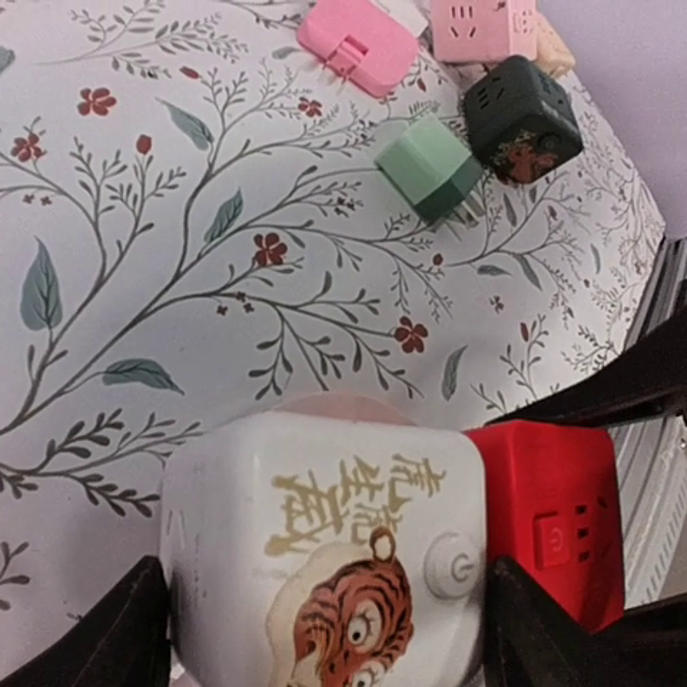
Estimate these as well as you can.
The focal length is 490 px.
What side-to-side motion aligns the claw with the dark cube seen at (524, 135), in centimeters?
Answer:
11.8 centimeters right
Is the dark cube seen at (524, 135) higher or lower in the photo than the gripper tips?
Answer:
higher
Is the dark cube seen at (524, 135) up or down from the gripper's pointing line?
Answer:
up
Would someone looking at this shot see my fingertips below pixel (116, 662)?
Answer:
no
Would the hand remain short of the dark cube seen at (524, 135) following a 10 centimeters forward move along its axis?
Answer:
yes
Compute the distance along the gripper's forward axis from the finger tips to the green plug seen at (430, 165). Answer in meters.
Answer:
0.172 meters
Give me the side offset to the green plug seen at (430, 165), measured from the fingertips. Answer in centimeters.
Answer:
4.9 centimeters right
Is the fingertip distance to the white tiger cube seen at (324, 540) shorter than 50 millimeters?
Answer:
yes
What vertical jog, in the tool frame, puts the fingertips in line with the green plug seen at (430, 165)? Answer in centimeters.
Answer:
6.9 centimeters up
